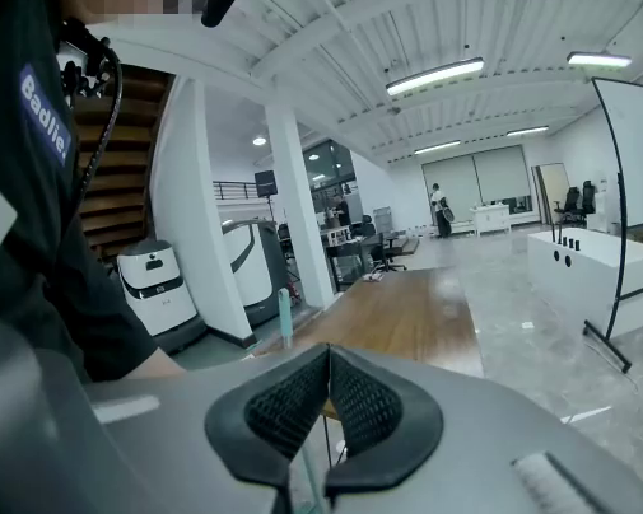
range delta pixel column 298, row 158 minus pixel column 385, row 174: -3.40 m
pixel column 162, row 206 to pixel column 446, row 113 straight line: 4.90 m
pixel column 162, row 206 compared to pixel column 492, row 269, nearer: Pixel column 162, row 206
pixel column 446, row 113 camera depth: 2.75 m
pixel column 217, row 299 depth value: 1.50 m
